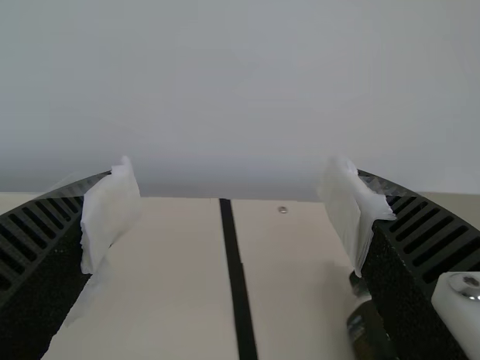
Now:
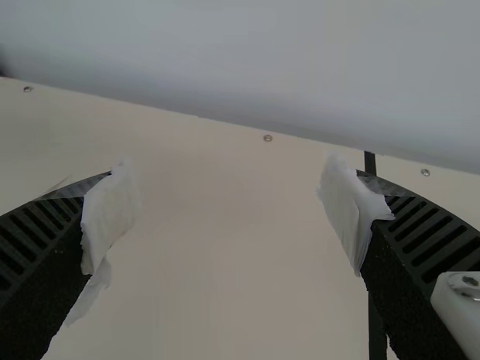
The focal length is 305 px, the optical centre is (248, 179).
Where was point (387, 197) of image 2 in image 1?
on the gripper
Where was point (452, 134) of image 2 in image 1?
[300, 165]
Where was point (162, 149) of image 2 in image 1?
out of view
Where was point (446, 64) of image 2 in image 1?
[275, 99]
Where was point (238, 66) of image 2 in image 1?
[49, 121]
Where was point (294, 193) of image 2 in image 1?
[140, 266]
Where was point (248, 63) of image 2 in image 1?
[61, 117]
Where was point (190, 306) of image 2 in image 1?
out of view
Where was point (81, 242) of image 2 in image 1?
on the gripper
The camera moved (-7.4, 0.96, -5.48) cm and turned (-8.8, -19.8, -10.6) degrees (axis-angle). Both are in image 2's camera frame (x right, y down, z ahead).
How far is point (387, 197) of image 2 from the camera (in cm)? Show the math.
Match in image 1: it moves with the camera, so can't triangulate
Estimated depth ≈ 9.0 cm
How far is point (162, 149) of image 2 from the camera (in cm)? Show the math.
Match in image 1: out of view, so can't triangulate
Estimated depth ≈ 46.8 cm
